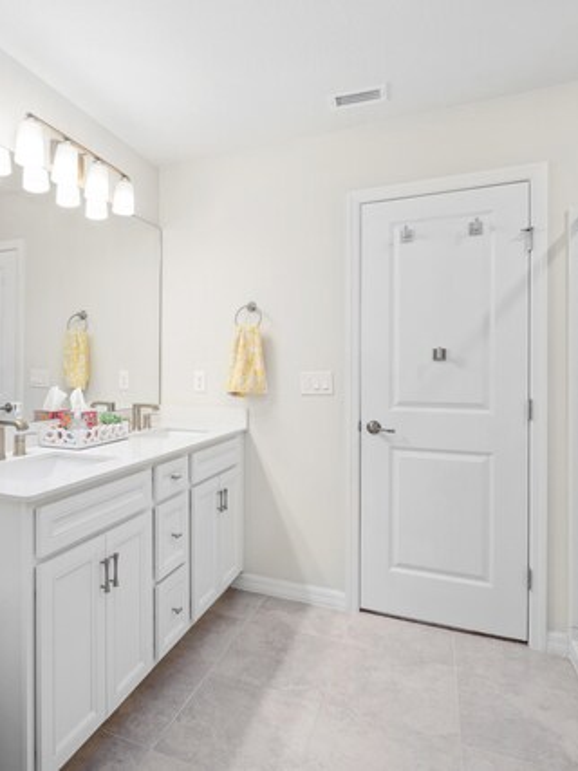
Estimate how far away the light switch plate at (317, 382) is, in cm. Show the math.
Opposite edges: (300, 382), (334, 382)
True span ≈ 16.7 cm
Apparent span = 334 - 300 = 34 px
Focal length ≈ 510 px
Depth = focal length × true span / apparent span = 510 × 16.7 / 34 = 250.5 cm
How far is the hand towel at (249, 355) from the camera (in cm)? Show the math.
Opposite edges: (247, 323), (247, 396)
True span ≈ 36.4 cm
Apparent span = 396 - 323 = 73 px
Depth = focal length × true span / apparent span = 510 × 36.4 / 73 = 254.3 cm
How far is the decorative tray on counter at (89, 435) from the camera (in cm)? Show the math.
Opposite edges: (37, 440), (129, 433)
True span ≈ 37.1 cm
Apparent span = √((129 - 37)² + (440 - 433)²) = 92 px
Depth = focal length × true span / apparent span = 510 × 37.1 / 92 = 205.7 cm
